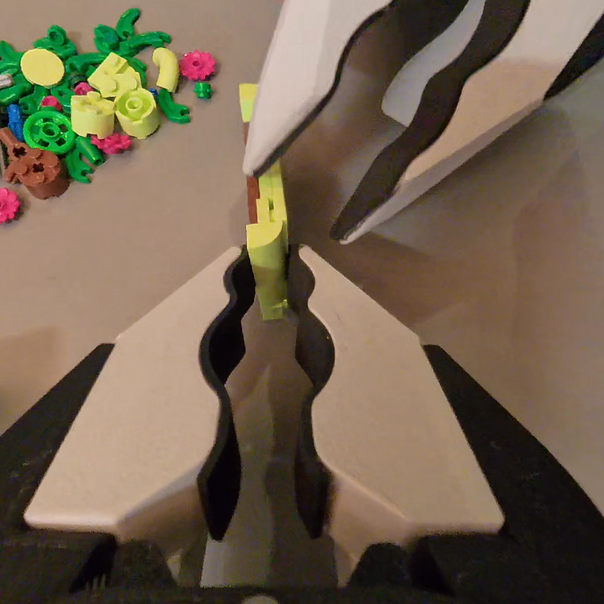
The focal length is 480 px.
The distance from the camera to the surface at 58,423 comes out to 0.076 metres.
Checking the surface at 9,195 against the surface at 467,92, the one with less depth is the surface at 467,92.
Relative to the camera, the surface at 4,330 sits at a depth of 0.158 metres.
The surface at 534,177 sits 0.194 metres from the camera.
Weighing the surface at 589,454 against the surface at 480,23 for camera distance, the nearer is the surface at 480,23.
